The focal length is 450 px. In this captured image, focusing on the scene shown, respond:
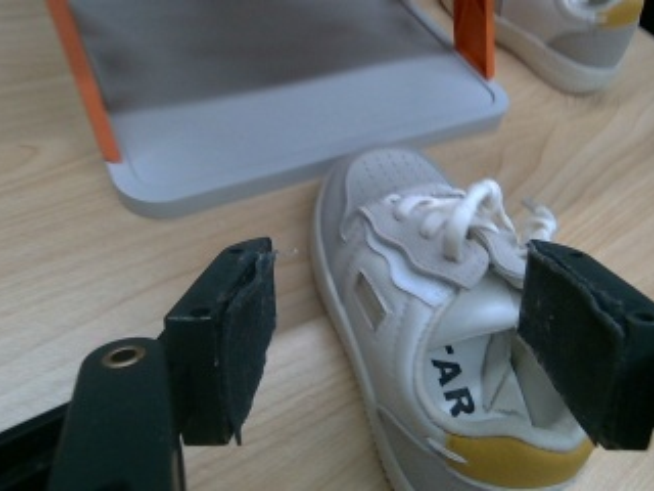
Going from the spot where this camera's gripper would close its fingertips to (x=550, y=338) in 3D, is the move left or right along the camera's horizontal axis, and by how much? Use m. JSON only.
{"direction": "right", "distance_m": 0.026}

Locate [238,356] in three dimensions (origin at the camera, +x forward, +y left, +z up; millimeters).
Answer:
(75, 15, -19)

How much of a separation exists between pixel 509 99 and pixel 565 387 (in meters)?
0.279

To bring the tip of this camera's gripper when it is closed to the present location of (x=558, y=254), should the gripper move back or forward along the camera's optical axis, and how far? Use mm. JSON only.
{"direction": "back", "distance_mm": 28}

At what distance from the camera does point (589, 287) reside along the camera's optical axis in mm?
72

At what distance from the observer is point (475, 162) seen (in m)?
0.264

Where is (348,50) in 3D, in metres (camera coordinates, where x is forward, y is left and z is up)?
(0.294, -0.015, 0.130)

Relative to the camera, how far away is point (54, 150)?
222 millimetres

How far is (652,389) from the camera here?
6.3cm

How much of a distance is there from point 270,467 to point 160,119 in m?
0.175

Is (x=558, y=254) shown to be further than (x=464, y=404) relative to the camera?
No

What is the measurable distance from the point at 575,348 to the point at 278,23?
0.951 ft

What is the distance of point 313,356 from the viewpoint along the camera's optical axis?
0.183 meters

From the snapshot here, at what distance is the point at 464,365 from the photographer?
0.164 meters

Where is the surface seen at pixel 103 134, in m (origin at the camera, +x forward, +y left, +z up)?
(0.203, 0.099, 0.049)

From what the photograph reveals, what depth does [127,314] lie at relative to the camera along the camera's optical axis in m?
0.182

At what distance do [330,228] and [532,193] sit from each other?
14.1cm

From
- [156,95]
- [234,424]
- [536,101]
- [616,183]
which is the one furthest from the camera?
[536,101]

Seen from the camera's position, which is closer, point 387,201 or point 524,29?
point 387,201

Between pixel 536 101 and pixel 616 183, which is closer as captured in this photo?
pixel 616 183

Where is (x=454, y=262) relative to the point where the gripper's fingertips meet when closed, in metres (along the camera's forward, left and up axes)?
(0.024, -0.023, 0.002)

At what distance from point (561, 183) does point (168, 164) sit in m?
0.226

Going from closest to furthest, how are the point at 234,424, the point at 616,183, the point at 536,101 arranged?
the point at 234,424 → the point at 616,183 → the point at 536,101

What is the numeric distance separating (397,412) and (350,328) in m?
0.041

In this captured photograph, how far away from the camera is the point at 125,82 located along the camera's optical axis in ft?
0.802

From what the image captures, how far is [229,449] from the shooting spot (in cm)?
16.0

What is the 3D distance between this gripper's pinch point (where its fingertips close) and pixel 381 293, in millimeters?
35
